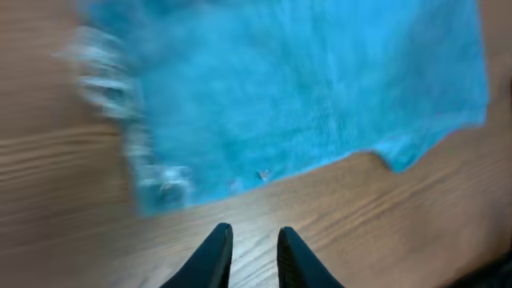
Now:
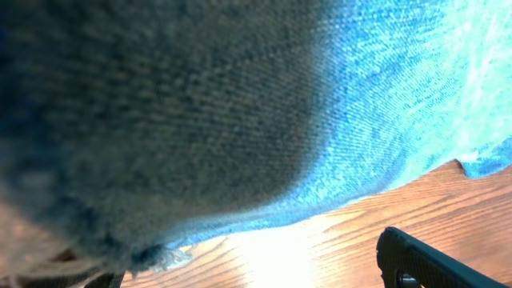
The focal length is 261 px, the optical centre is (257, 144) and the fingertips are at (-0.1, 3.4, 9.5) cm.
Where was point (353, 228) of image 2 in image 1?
[312, 232]
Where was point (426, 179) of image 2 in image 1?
[360, 181]
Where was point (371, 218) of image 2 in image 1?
[325, 221]
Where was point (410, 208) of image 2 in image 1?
[354, 208]
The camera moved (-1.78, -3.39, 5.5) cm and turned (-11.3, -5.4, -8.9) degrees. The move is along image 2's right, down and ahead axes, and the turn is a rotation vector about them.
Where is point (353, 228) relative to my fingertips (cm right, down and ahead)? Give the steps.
Match in image 1: (312, 232)
Lens distortion: small
Corrected for the turn = (312, 232) rotated by (11.3, 5.4, 8.9) degrees = (325, 188)
Shift in y = 188 − 228 = -40 px
Pixels from centre = 188 − 144 = 44 px
Depth = (focal length × move down − pixels from centre × move ahead) ÷ shift = (261 × (-3.39) − 44 × 5.5) ÷ (-40) = (-884.79 − 242) ÷ (-40) = -1126.79 ÷ (-40) = 28.2 cm
Right of the camera = (x − centre x) × depth ÷ focal length = (353 − 257) × 28.2 ÷ 261 = 10.4 cm
Down from the camera = (y − centre y) × depth ÷ focal length = (228 − 144) × 28.2 ÷ 261 = 9.1 cm
From the fingertips = (right, down, depth) − fingertips = (10.4, 9.1, 28.2) − (-0.1, 3.4, 9.5) = (10.5, 5.7, 18.7) cm
Would the fingertips close on that exact spot? no
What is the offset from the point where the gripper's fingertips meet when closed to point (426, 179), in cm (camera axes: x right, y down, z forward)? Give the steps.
Match in image 1: (360, 181)
Lens distortion: small
Corrected for the turn = (360, 181) rotated by (11.3, 5.4, 8.9) degrees = (385, 148)
Shift in x = 385 − 426 = -41 px
Pixels from centre = 385 − 257 = 128 px
Depth = (focal length × move right − pixels from centre × move ahead) ÷ shift = (261 × (-1.78) − 128 × 5.5) ÷ (-41) = (-464.58 − 704) ÷ (-41) = -1168.58 ÷ (-41) = 28.5 cm
Right of the camera ≈ 18.7 cm
Down from the camera ≈ 3.8 cm
From the fingertips = (right, down, depth) − fingertips = (18.7, 3.8, 28.5) − (-0.1, 3.4, 9.5) = (18.8, 0.4, 19.0) cm
Would the fingertips close on that exact spot? no
